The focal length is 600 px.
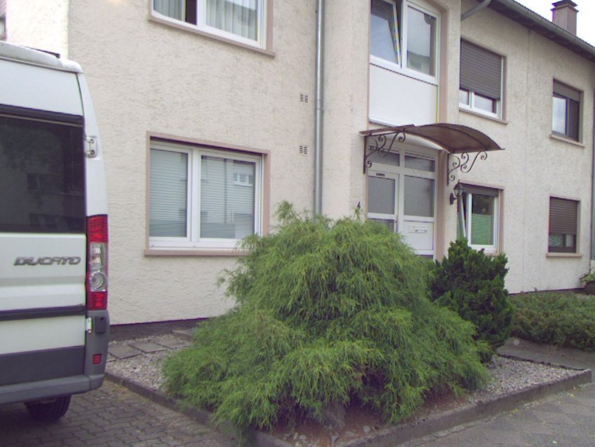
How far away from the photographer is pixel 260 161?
28.7 ft

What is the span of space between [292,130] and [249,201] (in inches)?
47.9

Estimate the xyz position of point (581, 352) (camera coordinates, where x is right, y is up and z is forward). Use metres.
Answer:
(3.73, -1.63, 7.86)

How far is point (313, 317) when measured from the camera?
4528 mm

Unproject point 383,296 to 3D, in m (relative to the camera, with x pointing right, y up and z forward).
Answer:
(0.66, -0.54, 4.65)

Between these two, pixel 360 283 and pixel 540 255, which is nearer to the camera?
pixel 360 283

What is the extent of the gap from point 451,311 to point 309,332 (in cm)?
145

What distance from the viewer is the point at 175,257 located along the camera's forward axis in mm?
7596

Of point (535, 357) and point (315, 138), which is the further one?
point (315, 138)

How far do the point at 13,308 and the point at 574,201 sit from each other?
14.9m

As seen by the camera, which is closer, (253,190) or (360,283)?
(360,283)

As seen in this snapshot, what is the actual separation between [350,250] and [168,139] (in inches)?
154

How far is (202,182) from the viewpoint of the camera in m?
8.15

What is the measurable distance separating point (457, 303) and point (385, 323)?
201cm

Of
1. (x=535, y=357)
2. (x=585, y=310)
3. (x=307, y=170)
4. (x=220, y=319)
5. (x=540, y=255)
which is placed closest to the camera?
(x=220, y=319)

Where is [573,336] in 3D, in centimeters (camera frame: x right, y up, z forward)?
(363, -143, 788)

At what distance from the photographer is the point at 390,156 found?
9.69m

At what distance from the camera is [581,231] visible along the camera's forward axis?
15.8 m

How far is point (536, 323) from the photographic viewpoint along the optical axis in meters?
8.21

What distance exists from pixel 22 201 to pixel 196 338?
2.02 metres

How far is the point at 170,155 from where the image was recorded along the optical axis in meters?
7.85

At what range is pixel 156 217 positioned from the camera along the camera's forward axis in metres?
7.67

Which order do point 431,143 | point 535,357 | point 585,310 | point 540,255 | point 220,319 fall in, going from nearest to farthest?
point 220,319
point 535,357
point 585,310
point 431,143
point 540,255
